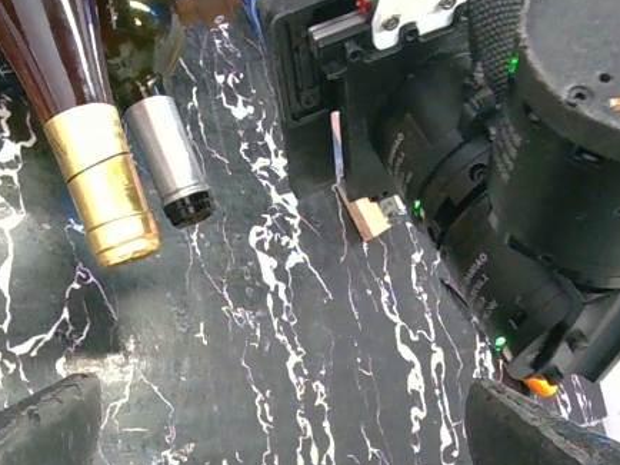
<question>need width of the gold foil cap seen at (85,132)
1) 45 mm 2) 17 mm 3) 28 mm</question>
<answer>3) 28 mm</answer>
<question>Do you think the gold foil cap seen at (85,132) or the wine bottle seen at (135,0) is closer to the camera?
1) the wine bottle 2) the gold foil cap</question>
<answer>2) the gold foil cap</answer>
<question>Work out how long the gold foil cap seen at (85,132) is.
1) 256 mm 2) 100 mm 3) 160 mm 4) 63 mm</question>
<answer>4) 63 mm</answer>
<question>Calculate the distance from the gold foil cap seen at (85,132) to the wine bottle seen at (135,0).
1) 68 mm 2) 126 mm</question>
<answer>2) 126 mm</answer>
